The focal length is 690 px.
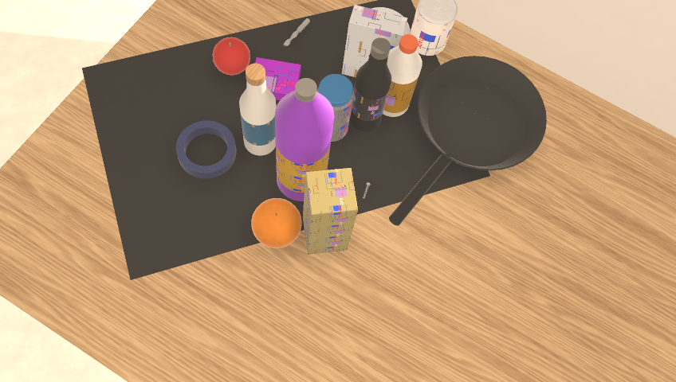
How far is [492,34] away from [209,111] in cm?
74.2

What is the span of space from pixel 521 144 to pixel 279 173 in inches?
18.25

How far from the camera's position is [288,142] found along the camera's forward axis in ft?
3.340

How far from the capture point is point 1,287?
44.01 inches

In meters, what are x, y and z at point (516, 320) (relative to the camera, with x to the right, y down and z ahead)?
(0.300, 0.218, 1.158)

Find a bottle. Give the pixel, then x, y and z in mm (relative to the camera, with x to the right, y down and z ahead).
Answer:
[371, 87], at (56, -172, 1143)

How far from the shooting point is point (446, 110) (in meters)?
1.303

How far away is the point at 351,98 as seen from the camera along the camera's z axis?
1.159 meters

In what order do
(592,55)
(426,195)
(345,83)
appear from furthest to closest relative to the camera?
1. (592,55)
2. (426,195)
3. (345,83)

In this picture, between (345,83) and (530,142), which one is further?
(530,142)

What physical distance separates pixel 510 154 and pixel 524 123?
7.4cm

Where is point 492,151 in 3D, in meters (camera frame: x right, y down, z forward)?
(0.286, -0.073, 1.275)

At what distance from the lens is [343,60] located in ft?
4.190

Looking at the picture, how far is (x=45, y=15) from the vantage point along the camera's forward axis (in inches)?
91.08

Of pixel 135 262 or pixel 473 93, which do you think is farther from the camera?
pixel 473 93

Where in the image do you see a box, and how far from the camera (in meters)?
(366, 32), 1.185 meters

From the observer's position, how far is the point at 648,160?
1.296 meters

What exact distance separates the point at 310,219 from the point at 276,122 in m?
0.152

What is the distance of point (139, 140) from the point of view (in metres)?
1.237
